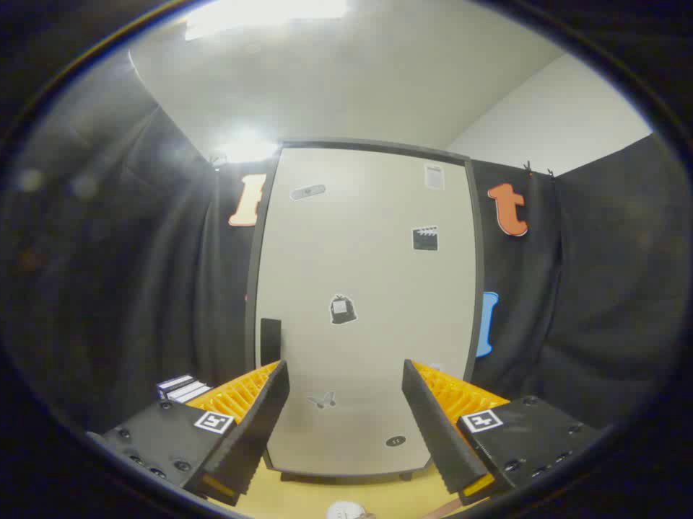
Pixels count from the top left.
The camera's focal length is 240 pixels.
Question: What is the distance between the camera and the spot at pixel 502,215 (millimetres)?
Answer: About 874 millimetres.

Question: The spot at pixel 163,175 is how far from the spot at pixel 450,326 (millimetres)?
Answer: Around 1101 millimetres, point to point.

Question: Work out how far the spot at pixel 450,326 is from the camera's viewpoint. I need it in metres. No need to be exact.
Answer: Looks like 0.33 metres.

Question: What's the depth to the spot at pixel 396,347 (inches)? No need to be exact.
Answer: Looks like 13 inches.

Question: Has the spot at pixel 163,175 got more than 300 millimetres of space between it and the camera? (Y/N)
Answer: Y.

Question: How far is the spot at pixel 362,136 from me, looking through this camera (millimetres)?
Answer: It's roughly 1676 millimetres from the lens.

